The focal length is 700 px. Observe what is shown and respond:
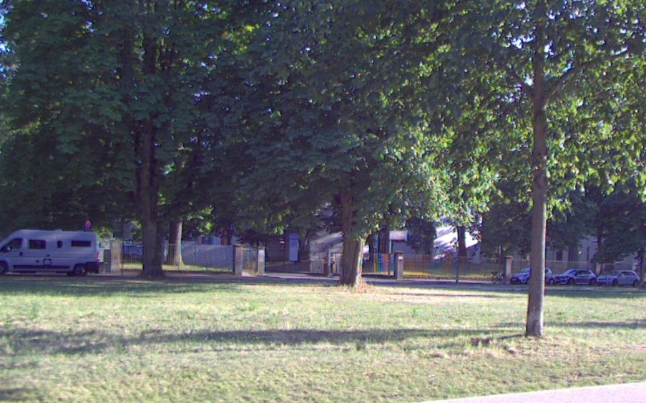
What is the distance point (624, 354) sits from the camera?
964 centimetres

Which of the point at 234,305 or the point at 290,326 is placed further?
the point at 234,305

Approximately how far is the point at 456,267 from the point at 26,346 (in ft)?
181

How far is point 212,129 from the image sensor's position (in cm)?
2934

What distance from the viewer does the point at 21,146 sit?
93.9 ft

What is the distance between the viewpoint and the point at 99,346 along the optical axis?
8921 millimetres

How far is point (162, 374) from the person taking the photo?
705 centimetres

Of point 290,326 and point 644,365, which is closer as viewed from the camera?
point 644,365

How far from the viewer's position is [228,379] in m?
7.02

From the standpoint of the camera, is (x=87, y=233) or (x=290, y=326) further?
(x=87, y=233)

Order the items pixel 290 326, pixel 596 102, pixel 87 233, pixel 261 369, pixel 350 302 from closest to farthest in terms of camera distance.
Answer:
pixel 261 369 → pixel 596 102 → pixel 290 326 → pixel 350 302 → pixel 87 233

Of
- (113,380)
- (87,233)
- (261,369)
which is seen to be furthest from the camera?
(87,233)

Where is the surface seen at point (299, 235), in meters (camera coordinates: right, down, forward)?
(-2.45, 3.50, 74.08)

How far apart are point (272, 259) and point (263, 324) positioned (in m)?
57.4

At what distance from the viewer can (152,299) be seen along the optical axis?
16.0 metres

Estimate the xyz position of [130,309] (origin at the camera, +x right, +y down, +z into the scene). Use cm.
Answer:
(-370, 200, 1353)

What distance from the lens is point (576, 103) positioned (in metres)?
11.1

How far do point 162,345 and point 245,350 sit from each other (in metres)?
1.19

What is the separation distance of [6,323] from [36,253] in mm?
28756

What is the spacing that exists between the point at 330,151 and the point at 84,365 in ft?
54.5

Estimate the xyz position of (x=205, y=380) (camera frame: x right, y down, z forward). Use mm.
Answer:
(-1172, 1726, 6957)

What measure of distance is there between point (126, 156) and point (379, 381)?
939 inches

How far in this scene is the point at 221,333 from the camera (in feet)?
34.7
